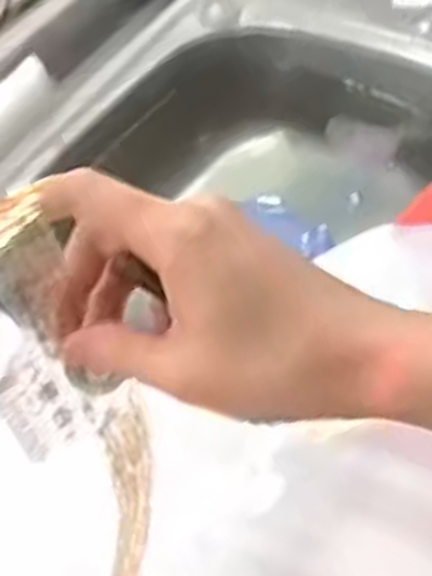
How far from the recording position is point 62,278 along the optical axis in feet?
1.226

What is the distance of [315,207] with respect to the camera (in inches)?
33.13

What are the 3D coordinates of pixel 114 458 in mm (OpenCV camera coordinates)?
(-42, 70, 404)

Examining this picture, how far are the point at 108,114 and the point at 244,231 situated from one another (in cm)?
45.8

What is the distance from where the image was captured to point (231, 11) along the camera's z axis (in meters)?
0.845

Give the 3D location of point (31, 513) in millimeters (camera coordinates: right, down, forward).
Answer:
(-98, 119, 515)

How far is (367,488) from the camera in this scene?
0.520 m

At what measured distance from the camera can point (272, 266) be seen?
336 mm

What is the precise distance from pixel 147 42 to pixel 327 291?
1.750ft

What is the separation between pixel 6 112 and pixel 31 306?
38.9 centimetres

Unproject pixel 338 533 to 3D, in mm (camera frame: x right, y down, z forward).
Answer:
(61, 123, 502)

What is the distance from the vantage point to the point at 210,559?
0.489 meters

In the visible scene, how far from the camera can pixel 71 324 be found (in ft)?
1.263

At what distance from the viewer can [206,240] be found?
338 millimetres

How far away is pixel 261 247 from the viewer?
0.340m

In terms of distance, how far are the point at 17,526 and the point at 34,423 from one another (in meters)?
0.139
